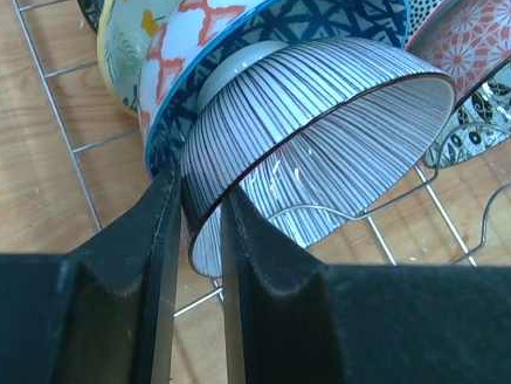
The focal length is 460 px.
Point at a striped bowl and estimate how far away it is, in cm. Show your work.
Location: (266, 141)
Edge pixels: (187, 217), (423, 62)
Span in the image = sqrt((423 - 187)^2 + (217 - 62)^2) = 282 px
True span ≈ 8.3 cm
Depth = focal length * true span / span in the image = 460 * 8.3 / 282 = 13.5 cm
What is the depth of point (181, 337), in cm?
21.9
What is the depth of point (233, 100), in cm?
14.1
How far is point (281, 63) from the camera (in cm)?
13.9
